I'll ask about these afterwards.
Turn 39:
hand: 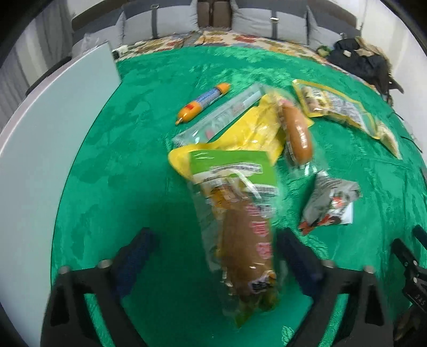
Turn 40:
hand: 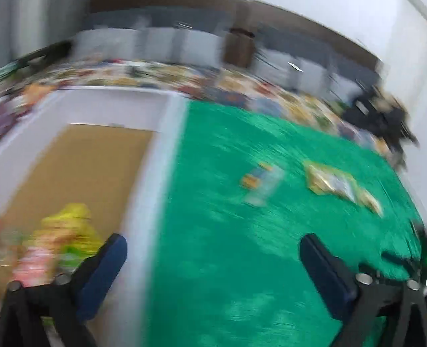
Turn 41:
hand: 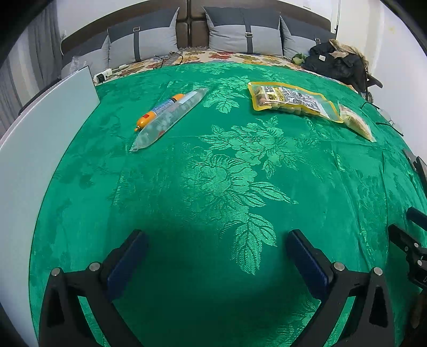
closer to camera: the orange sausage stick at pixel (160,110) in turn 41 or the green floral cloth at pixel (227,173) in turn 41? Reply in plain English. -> The green floral cloth, by the look of it.
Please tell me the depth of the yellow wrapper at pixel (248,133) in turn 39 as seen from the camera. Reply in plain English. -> Looks like 5.4 in.
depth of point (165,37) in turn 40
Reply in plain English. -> It's about 42.6 in away.
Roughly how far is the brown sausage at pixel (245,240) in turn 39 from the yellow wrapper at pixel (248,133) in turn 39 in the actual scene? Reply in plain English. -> It comes to 3.7 in.
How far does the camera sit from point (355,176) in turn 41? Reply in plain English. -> I'd estimate 5.7 in.
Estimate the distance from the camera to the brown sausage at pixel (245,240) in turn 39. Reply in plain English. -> I'd estimate 3.0 in.
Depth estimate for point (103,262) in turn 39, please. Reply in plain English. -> Roughly 2.5 in from the viewpoint.
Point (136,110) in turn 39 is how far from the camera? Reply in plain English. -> Point (136,110) in turn 39 sits about 7.3 in away.
